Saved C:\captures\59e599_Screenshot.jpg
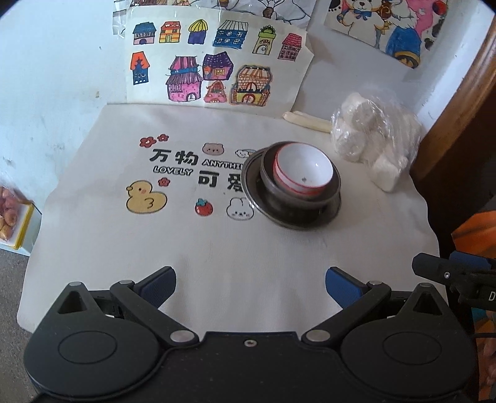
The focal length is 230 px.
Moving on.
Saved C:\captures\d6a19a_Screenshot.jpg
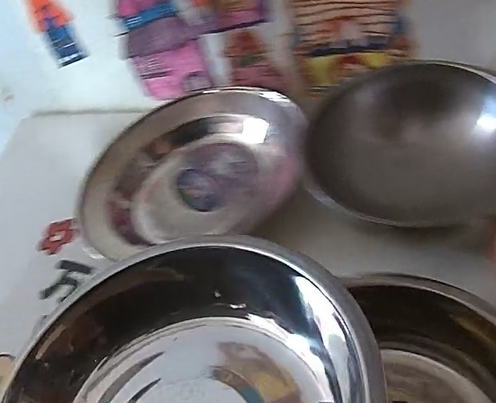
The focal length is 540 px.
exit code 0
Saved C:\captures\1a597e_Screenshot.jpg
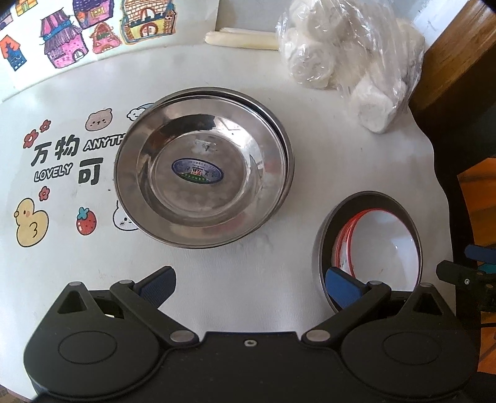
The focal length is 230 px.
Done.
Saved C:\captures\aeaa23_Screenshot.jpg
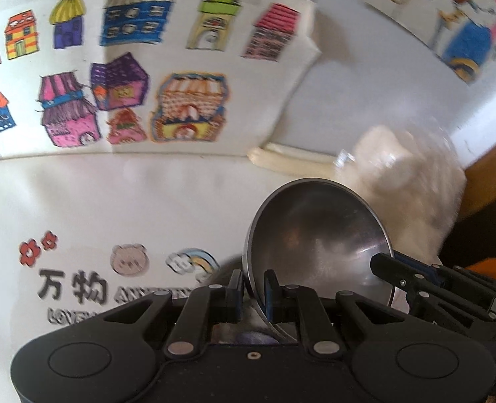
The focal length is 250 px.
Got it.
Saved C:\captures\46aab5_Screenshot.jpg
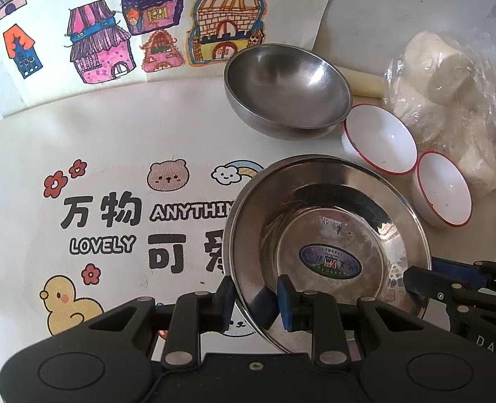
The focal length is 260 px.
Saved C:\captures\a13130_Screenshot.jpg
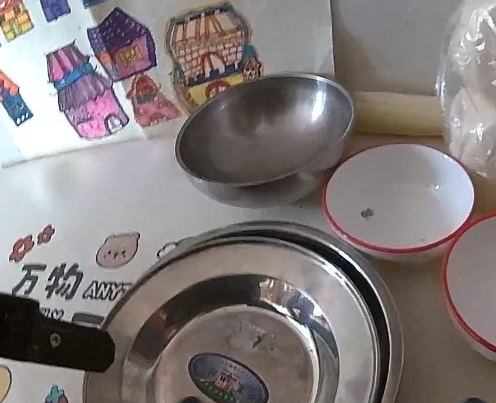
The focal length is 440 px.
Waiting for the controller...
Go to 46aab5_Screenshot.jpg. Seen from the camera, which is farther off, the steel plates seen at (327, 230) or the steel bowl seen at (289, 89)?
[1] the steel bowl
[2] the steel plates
1
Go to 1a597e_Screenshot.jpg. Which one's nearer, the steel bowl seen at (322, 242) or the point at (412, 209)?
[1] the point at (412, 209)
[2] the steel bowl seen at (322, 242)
2
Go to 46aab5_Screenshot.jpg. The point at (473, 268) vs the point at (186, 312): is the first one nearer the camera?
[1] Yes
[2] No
2
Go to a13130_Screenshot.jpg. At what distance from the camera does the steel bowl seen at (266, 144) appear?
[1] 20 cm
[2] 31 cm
2
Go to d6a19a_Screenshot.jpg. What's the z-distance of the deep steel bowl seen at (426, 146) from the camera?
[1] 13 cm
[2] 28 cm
2
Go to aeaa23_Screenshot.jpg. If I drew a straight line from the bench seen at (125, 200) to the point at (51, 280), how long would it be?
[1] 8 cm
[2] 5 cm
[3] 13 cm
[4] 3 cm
3
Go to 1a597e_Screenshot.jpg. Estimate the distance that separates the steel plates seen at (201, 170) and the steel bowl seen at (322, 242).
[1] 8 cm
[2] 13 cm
2
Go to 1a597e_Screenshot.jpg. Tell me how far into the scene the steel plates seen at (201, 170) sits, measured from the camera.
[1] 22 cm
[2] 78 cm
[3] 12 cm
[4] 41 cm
1
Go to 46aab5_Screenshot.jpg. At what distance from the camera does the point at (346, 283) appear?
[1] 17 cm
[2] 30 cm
1
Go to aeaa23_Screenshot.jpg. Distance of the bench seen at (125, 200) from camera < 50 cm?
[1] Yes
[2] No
1
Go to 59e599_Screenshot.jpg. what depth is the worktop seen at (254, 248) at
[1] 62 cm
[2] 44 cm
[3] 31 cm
3
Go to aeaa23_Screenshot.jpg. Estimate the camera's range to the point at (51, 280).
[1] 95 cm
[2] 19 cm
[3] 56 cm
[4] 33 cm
2
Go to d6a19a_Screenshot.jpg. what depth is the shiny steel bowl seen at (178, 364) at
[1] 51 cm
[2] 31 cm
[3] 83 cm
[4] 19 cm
4
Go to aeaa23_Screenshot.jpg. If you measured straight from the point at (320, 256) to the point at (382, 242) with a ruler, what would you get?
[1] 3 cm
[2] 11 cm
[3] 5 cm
3
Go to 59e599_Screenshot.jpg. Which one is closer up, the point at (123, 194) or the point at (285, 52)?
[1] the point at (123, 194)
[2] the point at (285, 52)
1
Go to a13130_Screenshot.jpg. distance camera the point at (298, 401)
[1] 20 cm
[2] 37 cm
1
